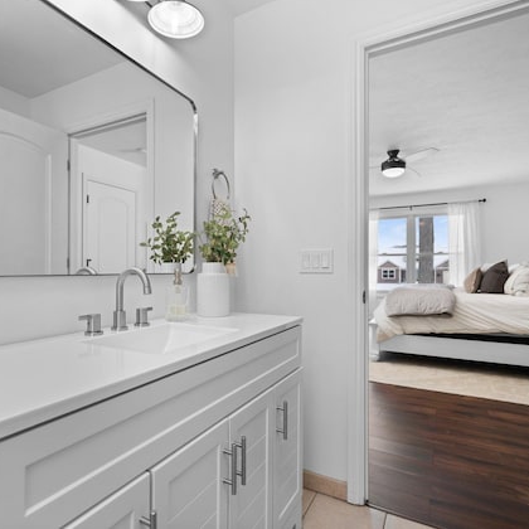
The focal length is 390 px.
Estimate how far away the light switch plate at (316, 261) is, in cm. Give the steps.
Edges: (300, 261), (333, 261)
Real span: about 16.0 cm
Span in pixels = 333 - 300 = 33 px
Depth = focal length * real span / span in pixels = 390 * 16.0 / 33 = 189.1 cm
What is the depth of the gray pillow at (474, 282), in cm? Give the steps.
Edges: (478, 267), (470, 293)
Real span: about 34.3 cm
Span in pixels = sqrt((478 - 470)^2 + (293 - 267)^2) = 27 px
Depth = focal length * real span / span in pixels = 390 * 34.3 / 27 = 495.4 cm
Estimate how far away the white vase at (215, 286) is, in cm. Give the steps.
Edges: (213, 262), (213, 317)
Real span: about 23.8 cm
Span in pixels = 317 - 262 = 55 px
Depth = focal length * real span / span in pixels = 390 * 23.8 / 55 = 168.8 cm
